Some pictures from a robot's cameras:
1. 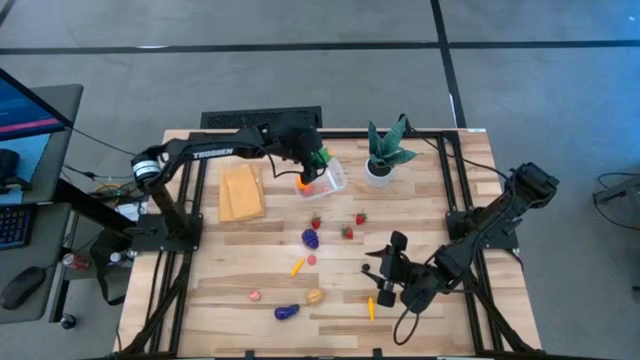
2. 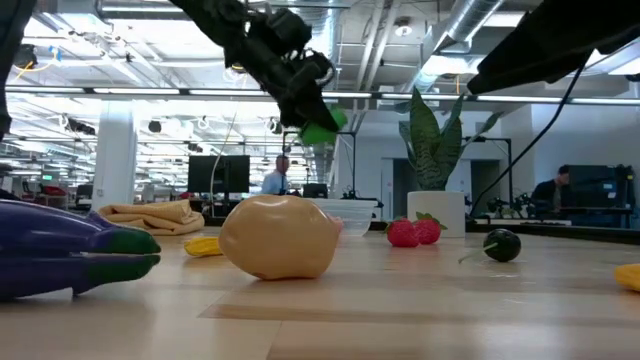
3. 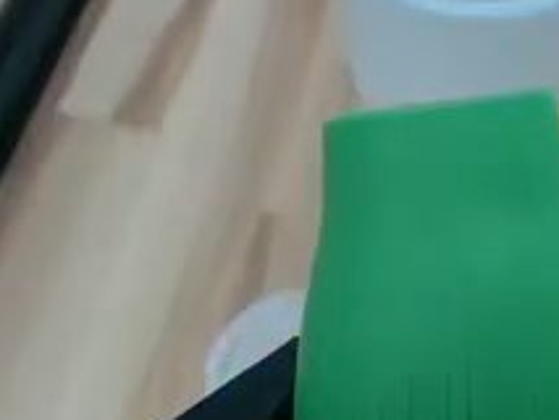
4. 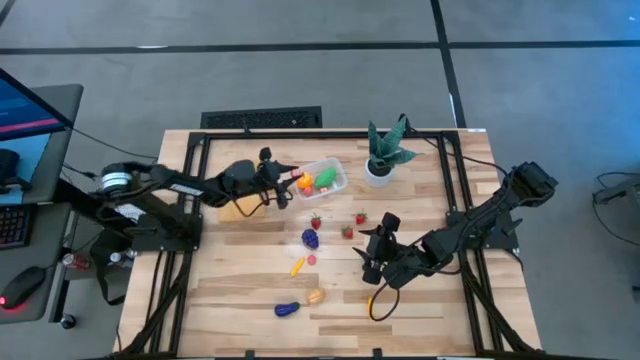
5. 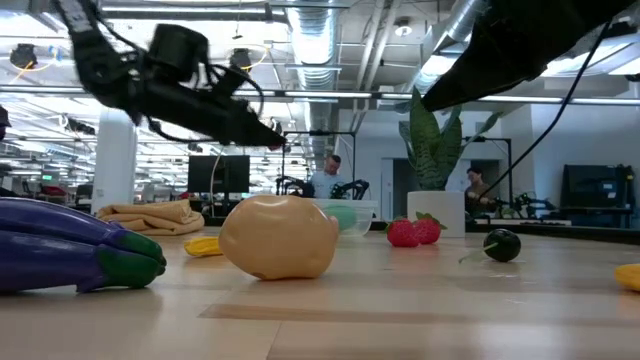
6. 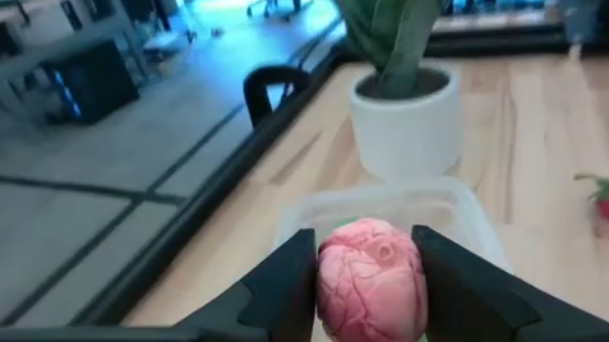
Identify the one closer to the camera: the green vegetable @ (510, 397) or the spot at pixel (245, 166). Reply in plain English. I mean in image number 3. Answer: The green vegetable @ (510, 397) is closest.
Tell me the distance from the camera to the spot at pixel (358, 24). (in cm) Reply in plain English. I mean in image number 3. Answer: It's roughly 28 centimetres from the lens.
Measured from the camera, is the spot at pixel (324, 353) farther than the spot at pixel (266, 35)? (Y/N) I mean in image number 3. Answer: N
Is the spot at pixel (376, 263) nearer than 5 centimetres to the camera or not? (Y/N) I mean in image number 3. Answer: N
